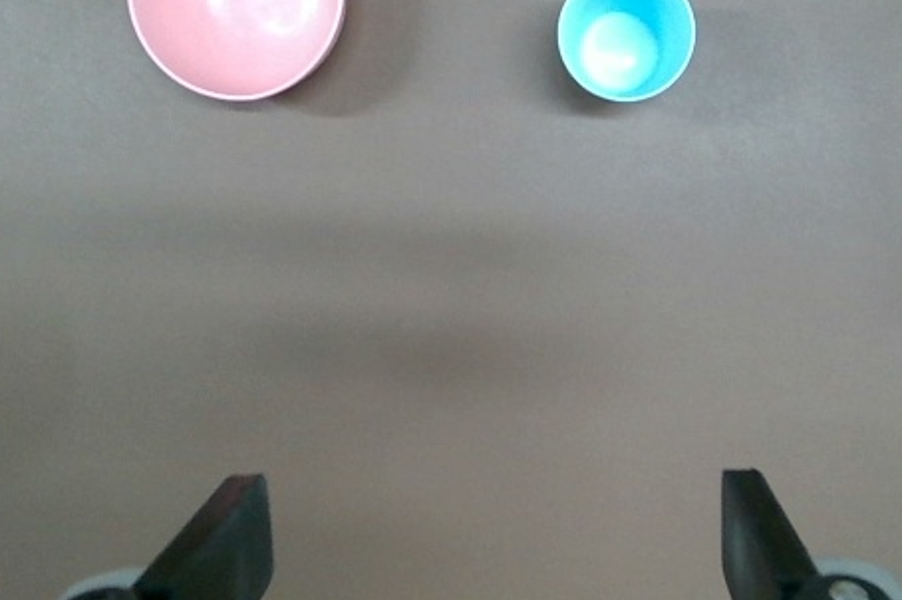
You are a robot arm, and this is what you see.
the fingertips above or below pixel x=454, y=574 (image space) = above
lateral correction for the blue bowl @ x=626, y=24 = right
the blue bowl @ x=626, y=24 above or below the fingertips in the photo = above
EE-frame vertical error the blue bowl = up 13.5 cm
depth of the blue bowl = 50.5 cm
